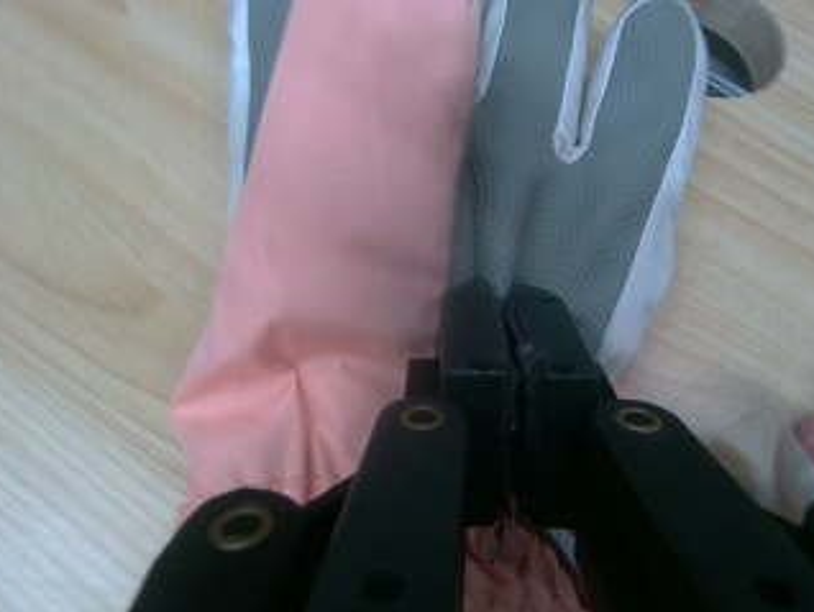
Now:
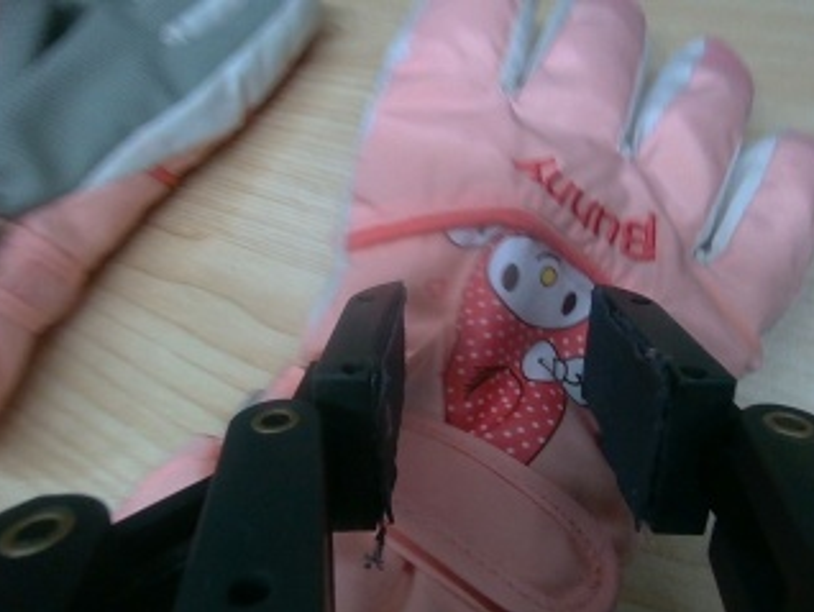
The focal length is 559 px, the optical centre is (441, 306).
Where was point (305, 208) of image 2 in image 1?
out of view
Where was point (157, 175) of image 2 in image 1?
out of view
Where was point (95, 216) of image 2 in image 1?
out of view
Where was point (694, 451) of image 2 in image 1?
on the gripper
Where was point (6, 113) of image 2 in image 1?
out of view
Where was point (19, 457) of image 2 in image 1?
out of view
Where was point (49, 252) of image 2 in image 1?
out of view
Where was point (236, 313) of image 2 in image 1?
out of view
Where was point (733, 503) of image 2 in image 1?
on the gripper
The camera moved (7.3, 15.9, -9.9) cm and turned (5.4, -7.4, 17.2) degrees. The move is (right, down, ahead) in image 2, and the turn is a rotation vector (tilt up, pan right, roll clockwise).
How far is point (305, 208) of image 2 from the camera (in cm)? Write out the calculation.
In image 1: out of view, so can't triangulate
Depth by eye ≈ 17.3 cm
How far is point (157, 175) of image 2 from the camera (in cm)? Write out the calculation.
In image 1: out of view, so can't triangulate
Depth by eye ≈ 17.2 cm
